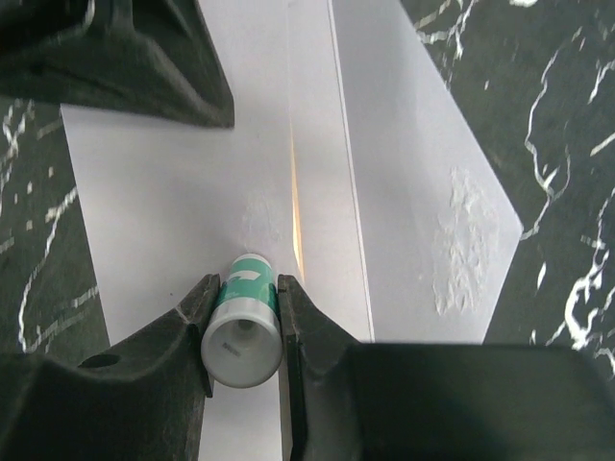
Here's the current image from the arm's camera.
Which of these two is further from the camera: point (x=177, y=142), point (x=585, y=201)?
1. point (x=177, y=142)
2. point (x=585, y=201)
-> 2.
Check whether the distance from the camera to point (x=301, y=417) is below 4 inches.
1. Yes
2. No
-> 1.
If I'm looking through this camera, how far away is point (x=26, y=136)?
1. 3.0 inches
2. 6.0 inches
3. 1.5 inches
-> 2.
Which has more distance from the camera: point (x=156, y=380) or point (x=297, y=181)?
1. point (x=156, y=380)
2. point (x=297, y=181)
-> 2.
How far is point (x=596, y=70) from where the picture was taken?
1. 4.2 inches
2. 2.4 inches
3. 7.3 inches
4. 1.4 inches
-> 3.
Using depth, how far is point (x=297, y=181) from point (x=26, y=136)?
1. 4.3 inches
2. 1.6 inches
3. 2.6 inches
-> 1.
